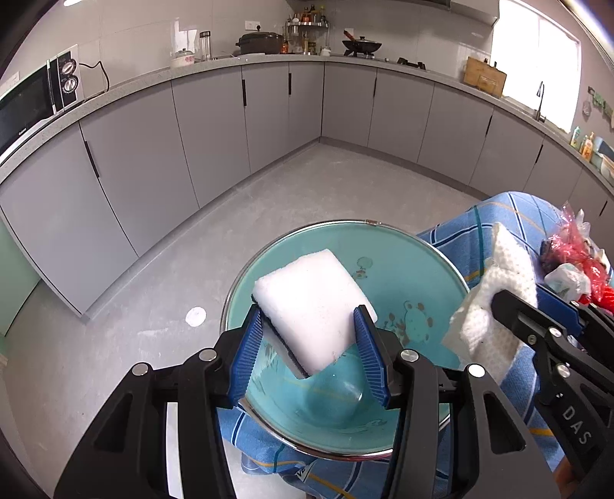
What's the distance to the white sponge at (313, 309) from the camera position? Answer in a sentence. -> The depth is 0.112 m.
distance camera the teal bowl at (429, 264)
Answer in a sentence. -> It's 0.225 m away.
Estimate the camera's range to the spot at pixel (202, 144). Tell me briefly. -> Looks like 0.922 m.
